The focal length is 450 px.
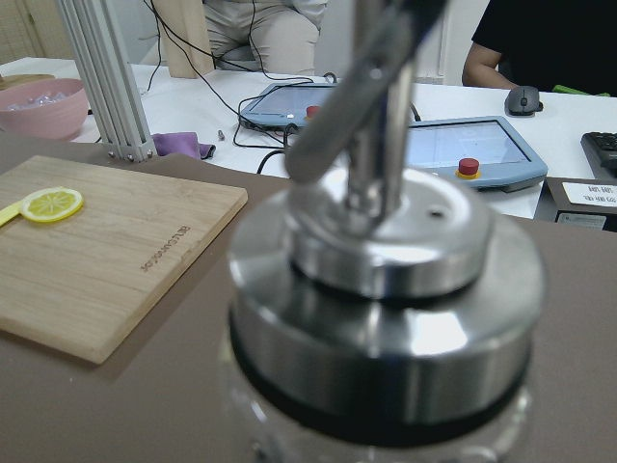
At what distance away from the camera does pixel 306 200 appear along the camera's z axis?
0.543ft

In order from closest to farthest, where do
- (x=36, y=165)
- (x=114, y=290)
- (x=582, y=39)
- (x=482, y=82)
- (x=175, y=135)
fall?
(x=114, y=290) < (x=36, y=165) < (x=175, y=135) < (x=582, y=39) < (x=482, y=82)

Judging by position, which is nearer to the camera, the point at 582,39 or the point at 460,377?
the point at 460,377

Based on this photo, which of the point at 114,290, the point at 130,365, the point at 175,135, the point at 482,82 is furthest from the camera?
the point at 482,82

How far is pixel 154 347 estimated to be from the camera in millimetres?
344

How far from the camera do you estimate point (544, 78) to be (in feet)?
4.01

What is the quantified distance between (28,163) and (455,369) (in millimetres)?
631

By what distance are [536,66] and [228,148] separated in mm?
903

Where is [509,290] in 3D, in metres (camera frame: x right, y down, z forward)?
(0.070, 0.021, 0.156)

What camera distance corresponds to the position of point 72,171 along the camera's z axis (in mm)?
563

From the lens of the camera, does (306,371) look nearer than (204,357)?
Yes

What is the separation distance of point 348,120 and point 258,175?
0.43 metres

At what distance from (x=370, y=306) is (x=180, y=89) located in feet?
3.88

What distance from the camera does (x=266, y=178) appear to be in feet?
1.79

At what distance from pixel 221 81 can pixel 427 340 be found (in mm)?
1210

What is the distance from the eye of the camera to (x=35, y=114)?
0.86 meters

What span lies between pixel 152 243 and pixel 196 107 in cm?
72.5

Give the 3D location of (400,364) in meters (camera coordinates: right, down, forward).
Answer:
(0.027, 0.039, 0.130)

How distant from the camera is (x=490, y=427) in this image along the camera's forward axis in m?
0.23

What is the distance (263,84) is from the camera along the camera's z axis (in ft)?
3.87

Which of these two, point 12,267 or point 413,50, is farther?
point 12,267

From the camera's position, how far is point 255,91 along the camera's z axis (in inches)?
44.94

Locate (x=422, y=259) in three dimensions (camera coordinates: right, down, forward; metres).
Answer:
(0.035, 0.009, 0.138)
